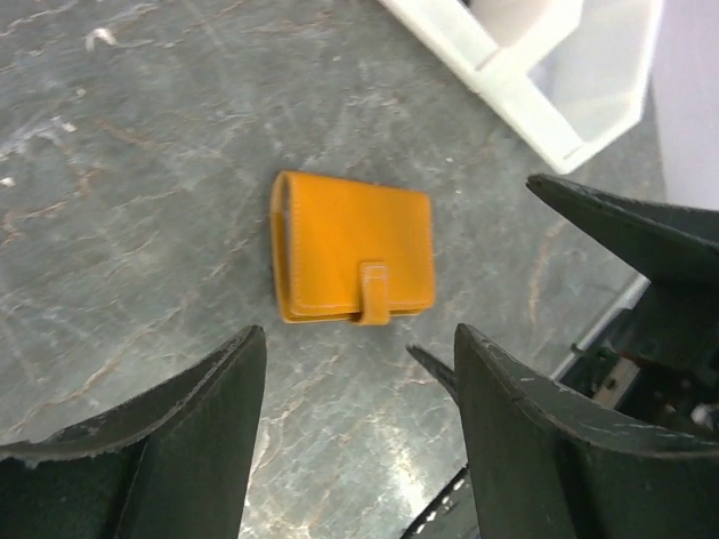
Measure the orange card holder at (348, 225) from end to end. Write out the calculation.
Actual size ≈ 7.5 cm
Endpoints: (353, 182), (353, 320)
Size in the image = 320 - 182 = 138 px
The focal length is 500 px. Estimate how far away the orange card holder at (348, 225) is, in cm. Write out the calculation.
Depth = focal length · actual size / size in the image = 500 · 7.5 / 138 = 27.2 cm
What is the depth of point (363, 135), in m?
0.296
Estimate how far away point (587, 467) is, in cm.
6.1
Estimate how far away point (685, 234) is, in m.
0.179
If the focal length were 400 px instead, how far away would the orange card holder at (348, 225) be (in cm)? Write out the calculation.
Depth = focal length · actual size / size in the image = 400 · 7.5 / 138 = 21.7 cm
